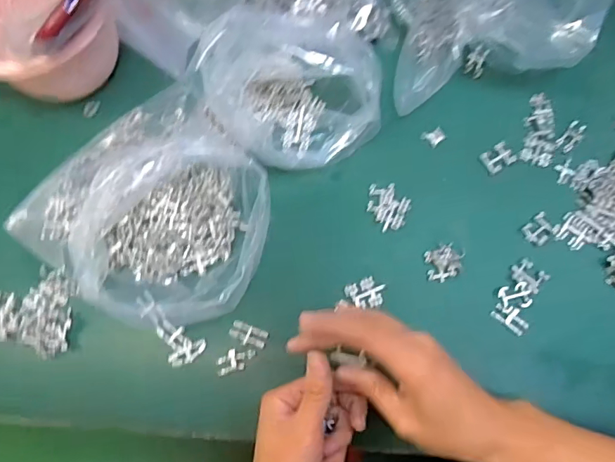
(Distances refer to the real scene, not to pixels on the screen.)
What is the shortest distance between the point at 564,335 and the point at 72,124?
499 millimetres

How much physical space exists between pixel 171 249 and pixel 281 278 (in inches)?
4.05

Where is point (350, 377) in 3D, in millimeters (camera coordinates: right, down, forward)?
(28, 96, 303)

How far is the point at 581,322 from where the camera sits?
39.4 centimetres

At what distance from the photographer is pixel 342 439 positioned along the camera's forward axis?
1.045 feet

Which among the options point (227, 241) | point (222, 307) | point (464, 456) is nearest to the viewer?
point (464, 456)

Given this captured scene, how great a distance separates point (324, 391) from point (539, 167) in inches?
11.80

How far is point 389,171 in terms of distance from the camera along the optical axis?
446mm

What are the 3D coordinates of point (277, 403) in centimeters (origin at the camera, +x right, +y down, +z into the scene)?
(-2.0, 11.7, 31.3)

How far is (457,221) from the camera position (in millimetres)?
434

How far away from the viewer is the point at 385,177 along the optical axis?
444 mm

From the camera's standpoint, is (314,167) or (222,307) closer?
(222,307)

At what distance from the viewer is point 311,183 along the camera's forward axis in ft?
1.45

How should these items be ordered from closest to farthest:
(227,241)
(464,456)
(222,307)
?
1. (464,456)
2. (222,307)
3. (227,241)

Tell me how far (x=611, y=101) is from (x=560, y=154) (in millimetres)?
73

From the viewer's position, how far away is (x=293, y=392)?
317 mm

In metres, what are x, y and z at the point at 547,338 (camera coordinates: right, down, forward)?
(0.199, 0.091, 0.393)

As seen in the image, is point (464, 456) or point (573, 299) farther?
point (573, 299)

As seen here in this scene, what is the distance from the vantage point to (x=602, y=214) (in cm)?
41.7

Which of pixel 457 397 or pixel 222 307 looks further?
pixel 222 307

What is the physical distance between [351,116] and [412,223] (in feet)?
0.37

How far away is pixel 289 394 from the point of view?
0.32 m

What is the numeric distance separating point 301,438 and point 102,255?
255 mm
